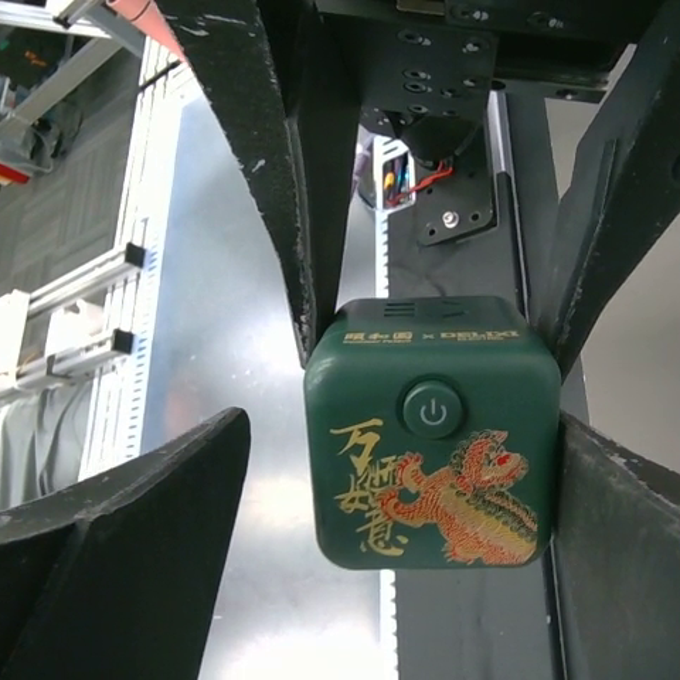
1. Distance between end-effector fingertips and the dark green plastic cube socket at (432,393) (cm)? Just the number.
3.5
